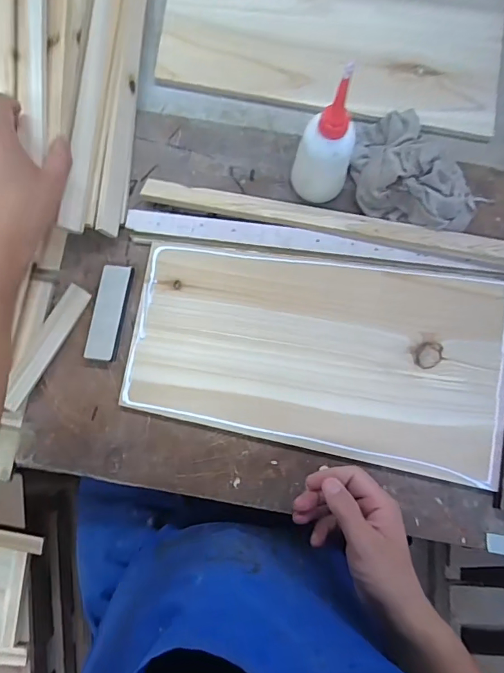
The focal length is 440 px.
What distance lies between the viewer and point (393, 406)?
496 millimetres

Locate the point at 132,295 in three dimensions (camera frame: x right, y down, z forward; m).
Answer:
(-0.141, -0.048, 0.523)

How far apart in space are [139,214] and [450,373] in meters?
0.40

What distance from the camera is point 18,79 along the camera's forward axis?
0.46 meters

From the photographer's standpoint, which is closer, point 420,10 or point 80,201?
point 80,201

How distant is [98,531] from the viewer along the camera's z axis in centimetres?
55.9

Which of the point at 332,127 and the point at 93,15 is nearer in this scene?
the point at 332,127

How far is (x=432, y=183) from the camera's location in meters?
0.51

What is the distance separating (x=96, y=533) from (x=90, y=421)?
0.18 meters

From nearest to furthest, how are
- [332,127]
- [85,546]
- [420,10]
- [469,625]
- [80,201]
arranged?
[332,127] < [80,201] < [85,546] < [420,10] < [469,625]

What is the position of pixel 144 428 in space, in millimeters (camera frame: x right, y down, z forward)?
(-124, 107, 495)

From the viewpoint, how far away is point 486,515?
0.47 meters

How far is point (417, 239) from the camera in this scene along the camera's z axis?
1.701 ft

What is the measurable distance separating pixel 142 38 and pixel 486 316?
0.54 m

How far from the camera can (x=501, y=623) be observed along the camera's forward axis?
39.94 inches

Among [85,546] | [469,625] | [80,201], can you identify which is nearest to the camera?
[80,201]

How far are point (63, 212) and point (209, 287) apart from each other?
175mm

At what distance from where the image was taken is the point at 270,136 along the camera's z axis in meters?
0.57

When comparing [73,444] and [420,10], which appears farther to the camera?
[420,10]

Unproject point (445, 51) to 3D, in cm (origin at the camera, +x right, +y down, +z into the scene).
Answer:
(25.0, -36.6, 61.4)

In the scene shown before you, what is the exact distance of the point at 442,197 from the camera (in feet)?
1.65

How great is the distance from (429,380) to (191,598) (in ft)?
1.13

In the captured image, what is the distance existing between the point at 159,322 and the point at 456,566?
0.98 metres
